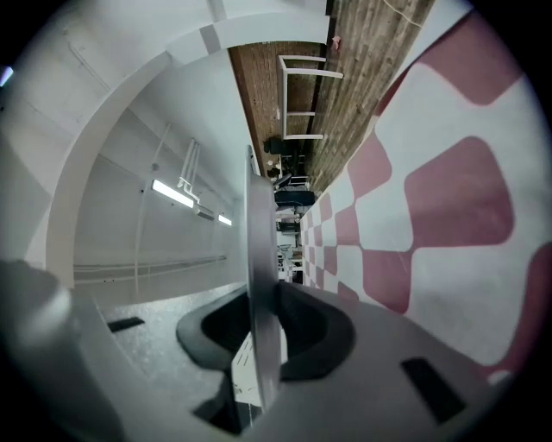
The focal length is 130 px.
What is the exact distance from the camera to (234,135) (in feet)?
8.303

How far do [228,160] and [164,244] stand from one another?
265.7 centimetres

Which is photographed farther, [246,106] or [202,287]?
[202,287]

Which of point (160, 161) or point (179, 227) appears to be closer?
point (160, 161)

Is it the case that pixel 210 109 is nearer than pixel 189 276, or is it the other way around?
pixel 210 109

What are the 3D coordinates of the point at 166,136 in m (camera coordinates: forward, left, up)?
(1.993, 2.140, 1.777)

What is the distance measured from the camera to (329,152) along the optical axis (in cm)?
176.7

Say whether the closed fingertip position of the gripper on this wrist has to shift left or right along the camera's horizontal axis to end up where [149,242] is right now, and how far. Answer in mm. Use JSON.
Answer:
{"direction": "left", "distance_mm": 2363}

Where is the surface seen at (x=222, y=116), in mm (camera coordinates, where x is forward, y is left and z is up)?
(2030, 898, 2032)

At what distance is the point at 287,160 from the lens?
3.233 m

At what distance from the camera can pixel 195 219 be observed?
11.643ft

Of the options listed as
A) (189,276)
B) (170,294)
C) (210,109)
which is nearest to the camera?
(210,109)

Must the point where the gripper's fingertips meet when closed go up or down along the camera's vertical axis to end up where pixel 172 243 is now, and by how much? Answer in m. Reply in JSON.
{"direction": "down", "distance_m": 0.450}

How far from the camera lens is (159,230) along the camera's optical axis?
7.523 ft

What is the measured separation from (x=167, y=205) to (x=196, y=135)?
1694mm

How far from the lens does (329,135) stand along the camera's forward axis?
64.92 inches

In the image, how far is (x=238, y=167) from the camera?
363.8cm

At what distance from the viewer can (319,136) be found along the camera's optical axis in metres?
1.896

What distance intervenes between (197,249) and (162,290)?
1.595m

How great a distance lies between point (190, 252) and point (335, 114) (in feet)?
14.327

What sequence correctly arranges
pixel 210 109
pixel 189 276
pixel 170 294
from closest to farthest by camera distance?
pixel 210 109
pixel 170 294
pixel 189 276

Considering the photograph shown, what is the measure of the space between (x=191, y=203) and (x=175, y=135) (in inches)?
63.88

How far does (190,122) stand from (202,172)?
60.90 inches

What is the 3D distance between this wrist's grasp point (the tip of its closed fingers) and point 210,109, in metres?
2.941

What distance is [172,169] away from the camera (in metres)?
2.427

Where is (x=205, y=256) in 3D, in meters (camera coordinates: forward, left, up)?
(3.998, 2.122, -1.169)

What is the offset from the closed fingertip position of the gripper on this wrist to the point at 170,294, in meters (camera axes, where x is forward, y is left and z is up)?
(2.267, 2.325, -1.669)
